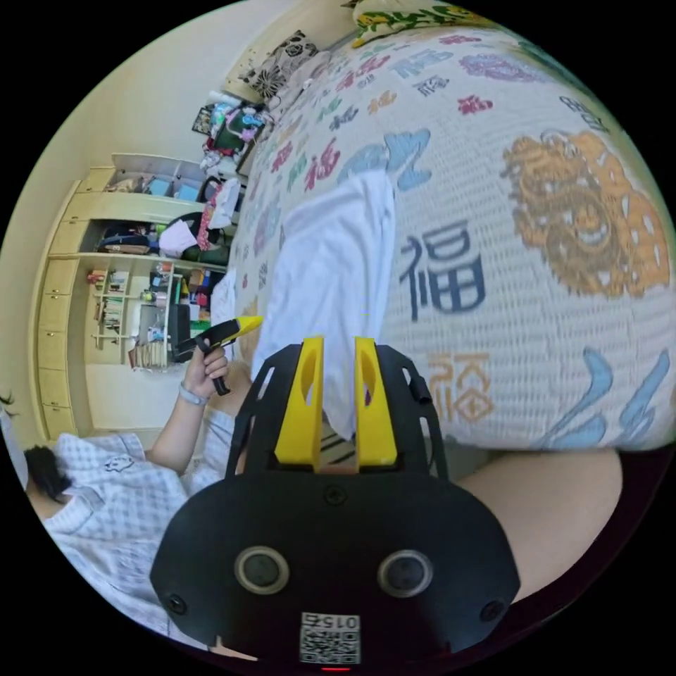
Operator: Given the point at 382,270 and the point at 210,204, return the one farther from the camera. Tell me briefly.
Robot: It's the point at 210,204.
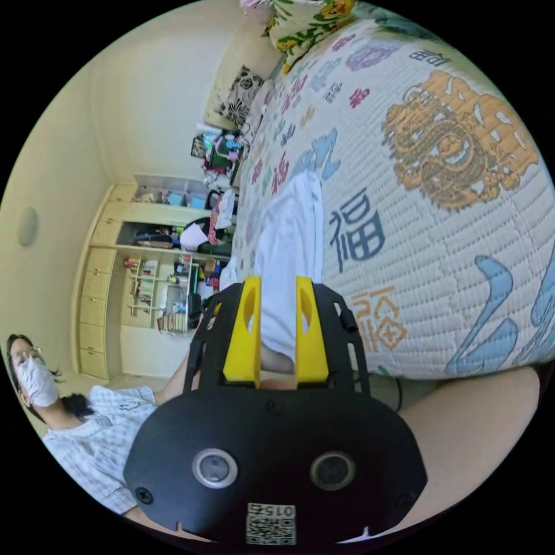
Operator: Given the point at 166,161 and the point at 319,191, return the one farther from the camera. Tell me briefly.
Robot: It's the point at 166,161.
